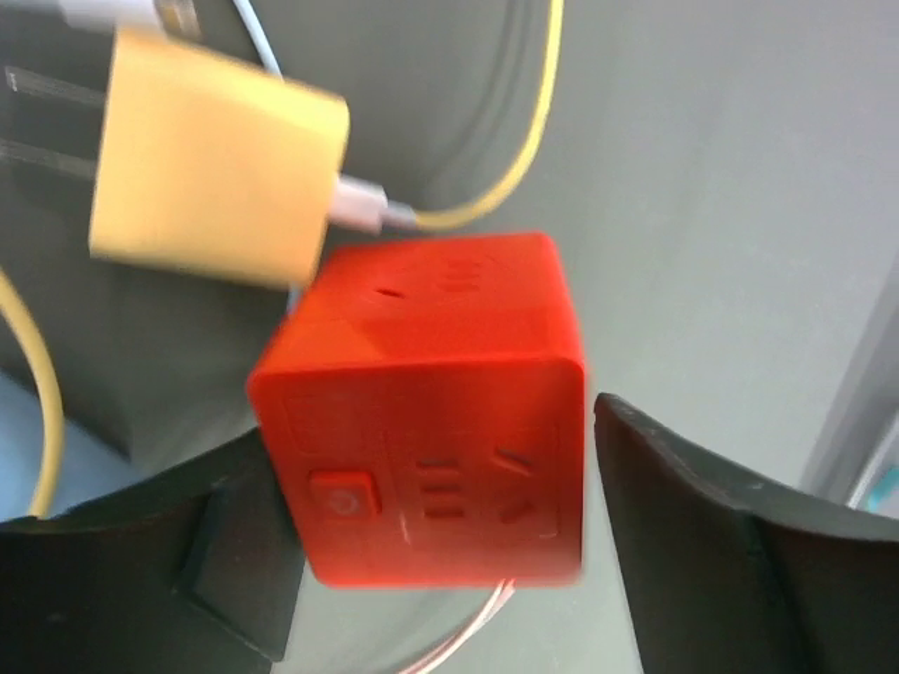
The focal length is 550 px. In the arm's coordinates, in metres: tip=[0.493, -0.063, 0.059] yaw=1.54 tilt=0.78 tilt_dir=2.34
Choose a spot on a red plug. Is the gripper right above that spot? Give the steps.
Red plug: pixel (416, 392)
Spot straight below the gripper: (460, 408)
Gap right in the image ≈ -0.033 m
Gap up in the image ≈ 0.028 m
Image right, in the arm's axes = (cos(yaw), sin(yaw)) = (cos(1.54), sin(1.54)) = (0.031, 1.000)
Image up, in the arm's axes = (-sin(yaw), cos(yaw)) = (-1.000, 0.031)
Move = gap right × image right + gap up × image up = -0.033 × (0.031, 1.000) + 0.028 × (-1.000, 0.031) = (-0.029, -0.032) m
Goal = tip + move = (0.493, -0.063) + (-0.029, -0.032) = (0.464, -0.095) m
Distance to move = √((-0.029)² + (-0.032)²) = 0.043 m
Lined up (within 0.02 m)? 0.043 ≥ 0.02, so no
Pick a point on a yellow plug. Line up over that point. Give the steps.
Yellow plug: pixel (222, 153)
Spot straight below the gripper: (460, 408)
Gap right in the image ≈ -0.051 m
Gap up in the image ≈ 0.066 m
Image right, in the arm's axes = (cos(yaw), sin(yaw)) = (cos(1.54), sin(1.54)) = (0.031, 1.000)
Image up, in the arm's axes = (-sin(yaw), cos(yaw)) = (-1.000, 0.031)
Move = gap right × image right + gap up × image up = -0.051 × (0.031, 1.000) + 0.066 × (-1.000, 0.031) = (-0.068, -0.049) m
Goal = tip + move = (0.493, -0.063) + (-0.068, -0.049) = (0.425, -0.112) m
Distance to move = √((-0.068)² + (-0.049)²) = 0.084 m
Lined up before moving (within 0.02 m)? 0.084 ≥ 0.02, so no
